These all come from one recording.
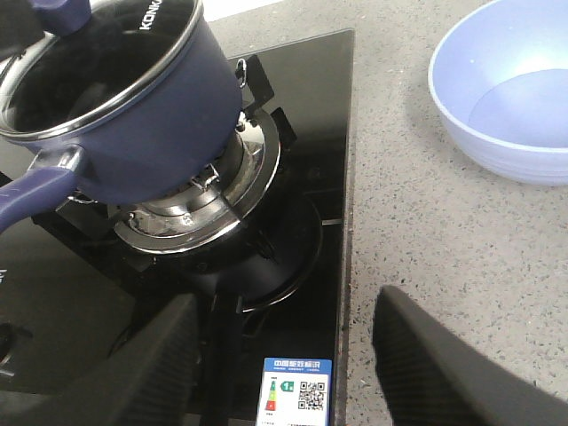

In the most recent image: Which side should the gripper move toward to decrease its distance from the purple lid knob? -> Left.
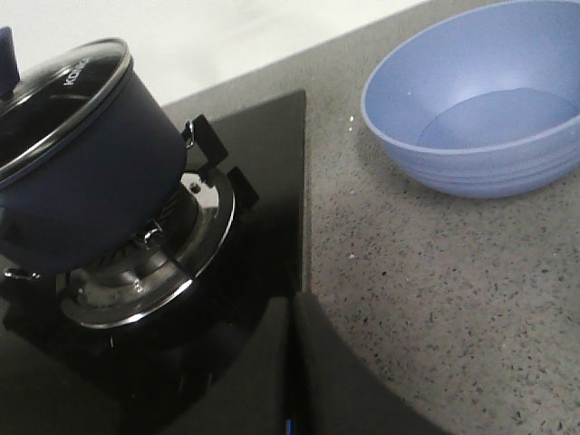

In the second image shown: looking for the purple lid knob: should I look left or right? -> Left.
